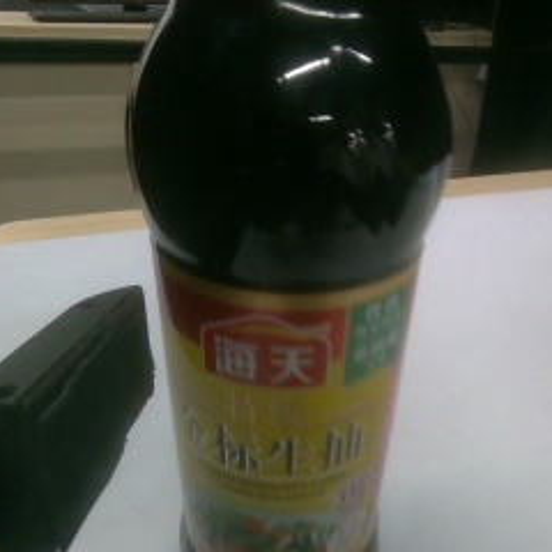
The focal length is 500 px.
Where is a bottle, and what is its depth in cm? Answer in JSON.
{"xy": [290, 178], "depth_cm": 8.0}
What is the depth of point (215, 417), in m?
0.11
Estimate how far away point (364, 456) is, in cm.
12.0
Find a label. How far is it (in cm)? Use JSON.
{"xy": [286, 359], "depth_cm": 9.7}
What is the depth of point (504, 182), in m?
0.61
